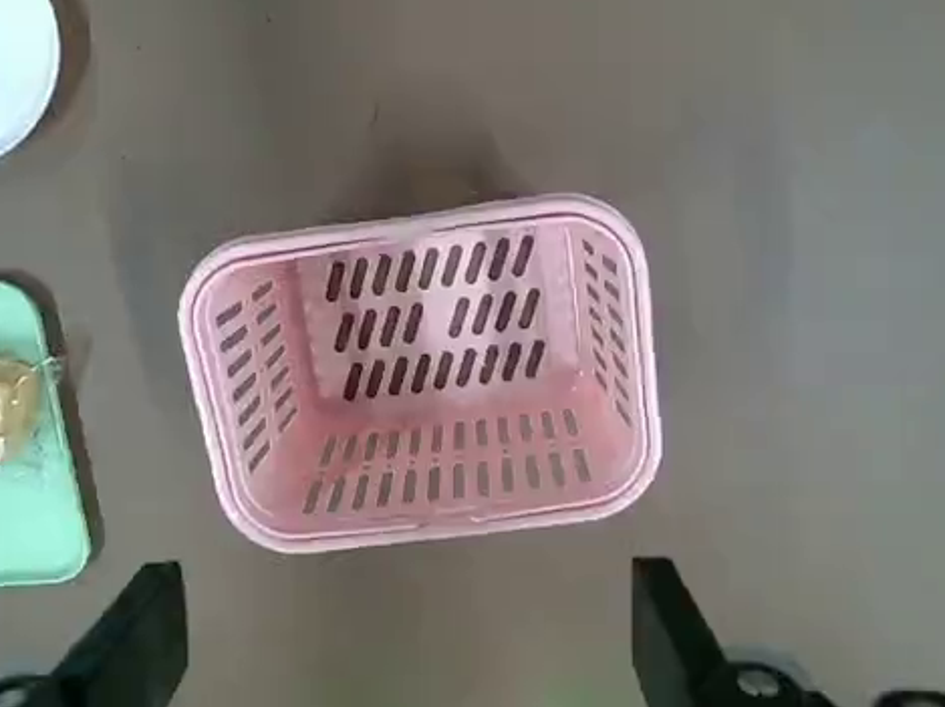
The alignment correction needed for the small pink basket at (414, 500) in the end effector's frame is 0.022 metres to the left and 0.125 metres down.
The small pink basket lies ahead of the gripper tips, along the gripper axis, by 0.348 metres.
